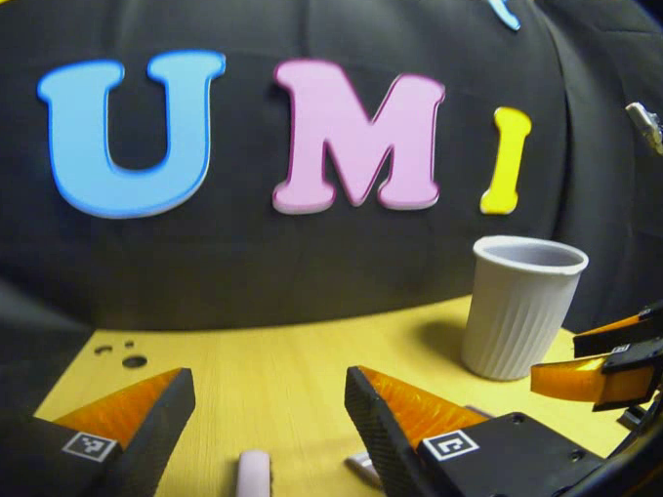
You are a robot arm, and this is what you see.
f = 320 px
Between the spot at (119,198) and the spot at (104,404), the one that lies farther from the camera is the spot at (119,198).
From the lens, the spot at (325,199) is about 45.4 centimeters away.
The camera depth at the spot at (298,228) is 46.1 centimeters.
The vector from the spot at (224,188) to the spot at (213,13) has a length of 29.3 centimeters.
